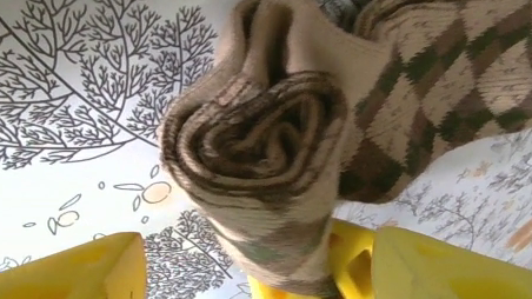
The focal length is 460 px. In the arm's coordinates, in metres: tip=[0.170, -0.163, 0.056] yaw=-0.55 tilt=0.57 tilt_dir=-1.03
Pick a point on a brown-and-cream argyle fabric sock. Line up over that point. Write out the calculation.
Brown-and-cream argyle fabric sock: pixel (311, 114)
Going straight down, the gripper lands at: (231, 209)
Gap right in the image: about 0.025 m
Gap up in the image: about 0.012 m
Image right, in the arm's axes = (cos(yaw), sin(yaw)) = (cos(-0.55), sin(-0.55)) = (0.853, -0.523)
Image up, in the arm's axes = (-sin(yaw), cos(yaw)) = (0.523, 0.853)
Move = gap right * image right + gap up * image up = 0.025 * (0.853, -0.523) + 0.012 * (0.523, 0.853) = (0.028, -0.003) m
New position = tip + move = (0.170, -0.163) + (0.028, -0.003) = (0.198, -0.166) m
Distance to move = sqrt(0.028^2 + (-0.003)^2) = 0.028 m
Lined up already (within 0.02 m)? 0.028 >= 0.02, so no
